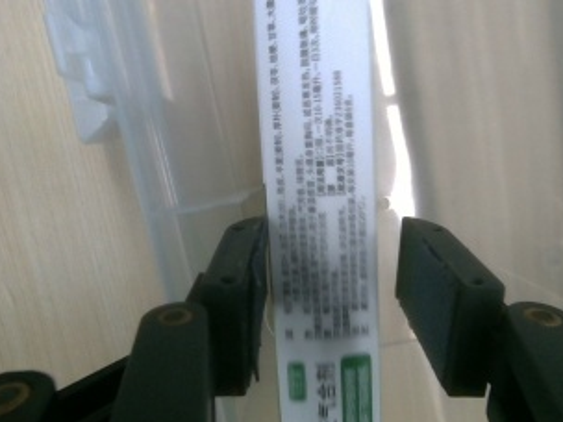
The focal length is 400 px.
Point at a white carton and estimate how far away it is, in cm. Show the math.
Position in the image: (321, 186)
Edges: (268, 223), (374, 220)
Size in pixels = √((374 − 268)² + (223 − 220)²) = 106 px
Actual size ≈ 2.6 cm
Distance = focal length × actual size / size in pixels = 400 × 2.6 / 106 = 9.8 cm
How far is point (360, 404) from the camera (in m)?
0.108
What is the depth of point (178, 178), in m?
0.193
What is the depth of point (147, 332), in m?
0.063
